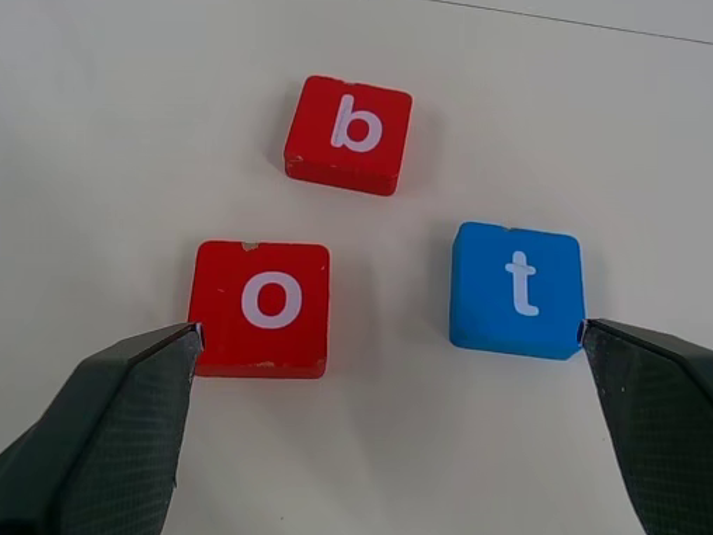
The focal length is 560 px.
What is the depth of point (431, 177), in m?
0.165
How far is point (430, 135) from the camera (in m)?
0.171
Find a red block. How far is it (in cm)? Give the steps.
Pixel: (351, 127)
Edge pixels: (292, 124), (404, 145)
Apparent size = sqrt((404 - 292)**2 + (145 - 124)**2) = 114 px
Actual size ~ 3.3 cm
Depth = focal length * actual size / apparent size = 560 * 3.3 / 114 = 16.2 cm
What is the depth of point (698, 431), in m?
0.069
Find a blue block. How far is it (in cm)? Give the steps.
Pixel: (517, 296)
Edge pixels: (451, 282), (582, 299)
Apparent size = sqrt((582 - 451)**2 + (299 - 282)**2) = 132 px
Actual size ~ 3.3 cm
Depth = focal length * actual size / apparent size = 560 * 3.3 / 132 = 14.0 cm
